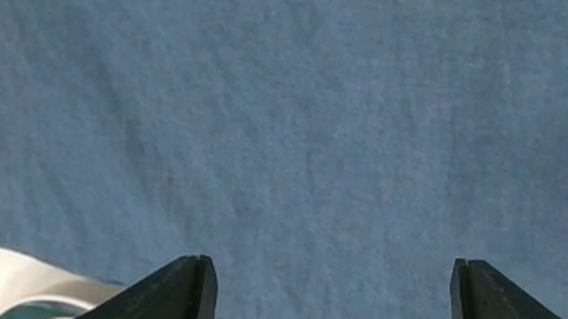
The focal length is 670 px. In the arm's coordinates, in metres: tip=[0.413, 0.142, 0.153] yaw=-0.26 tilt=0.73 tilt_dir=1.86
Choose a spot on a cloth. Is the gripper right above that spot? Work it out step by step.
Cloth: at (305, 39)
Where the gripper would land: (481, 158)
Error right in the image ≈ -0.077 m
Error up in the image ≈ 0.044 m
Image right, in the arm's axes = (cos(yaw), sin(yaw)) = (cos(-0.26), sin(-0.26)) = (0.966, -0.257)
Image up, in the arm's axes = (-sin(yaw), cos(yaw)) = (0.257, 0.966)
Move = error right * image right + error up * image up = -0.077 * (0.966, -0.257) + 0.044 * (0.257, 0.966) = (-0.063, 0.062) m
Target = tip + move = (0.413, 0.142) + (-0.063, 0.062) = (0.350, 0.204) m
Distance to move = sqrt((-0.063)^2 + 0.062^2) = 0.088 m
Lined up (within 0.02 m)? 0.088 >= 0.02, so no
